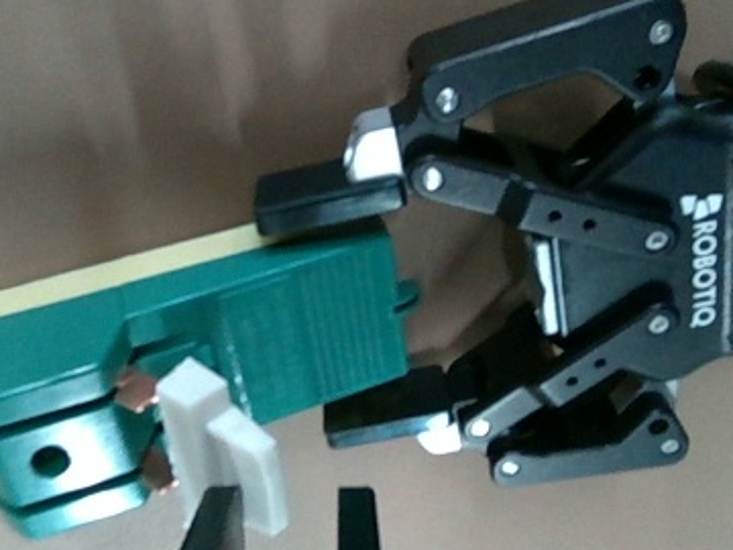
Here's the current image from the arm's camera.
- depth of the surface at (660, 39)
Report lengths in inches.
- The picture puts the surface at (660, 39) at a depth of 6.6 inches.
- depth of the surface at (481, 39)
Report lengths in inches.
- The picture puts the surface at (481, 39) at a depth of 6.7 inches.
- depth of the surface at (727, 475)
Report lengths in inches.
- The picture puts the surface at (727, 475) at a depth of 12.8 inches.
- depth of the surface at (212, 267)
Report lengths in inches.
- The picture puts the surface at (212, 267) at a depth of 7.5 inches.
